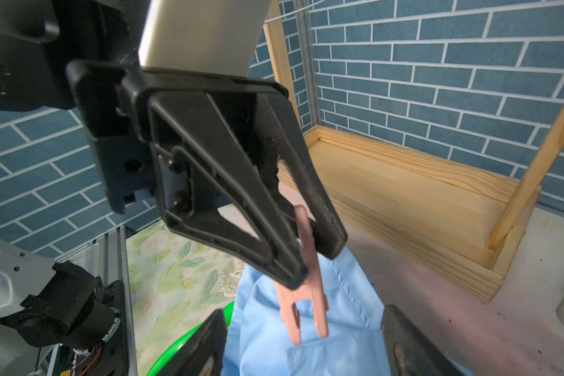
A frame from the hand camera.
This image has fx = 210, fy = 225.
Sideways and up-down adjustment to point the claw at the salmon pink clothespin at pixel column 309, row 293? 0.004 m to the right, 0.010 m up
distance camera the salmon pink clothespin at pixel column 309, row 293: 0.093 m
